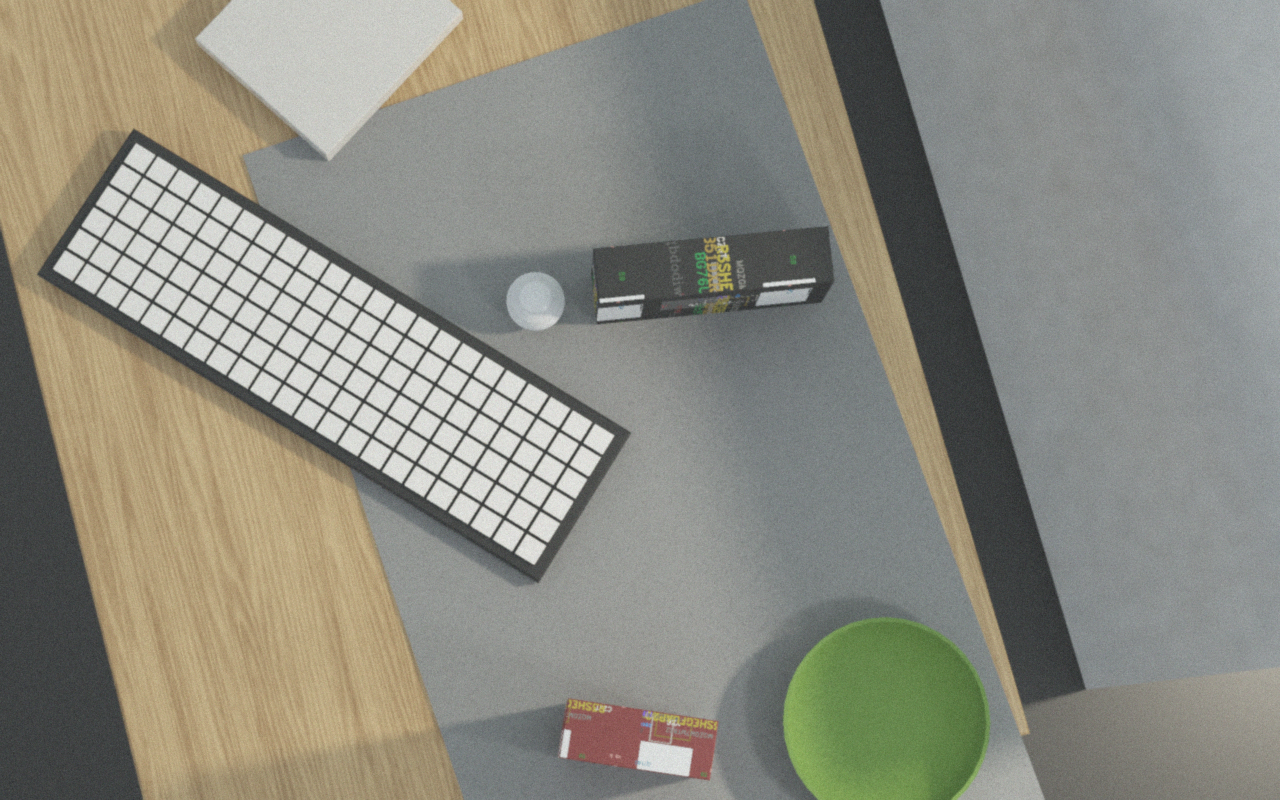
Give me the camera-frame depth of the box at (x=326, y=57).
1.87 meters
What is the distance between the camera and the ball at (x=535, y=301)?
1.83 meters
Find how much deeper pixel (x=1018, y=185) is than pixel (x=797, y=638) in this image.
0.58 meters
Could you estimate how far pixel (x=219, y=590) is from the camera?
1.84 meters
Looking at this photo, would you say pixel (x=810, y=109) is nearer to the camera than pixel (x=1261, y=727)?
yes
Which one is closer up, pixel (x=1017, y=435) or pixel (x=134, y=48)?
pixel (x=134, y=48)
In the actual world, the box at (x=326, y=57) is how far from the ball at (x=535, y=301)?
0.25 meters
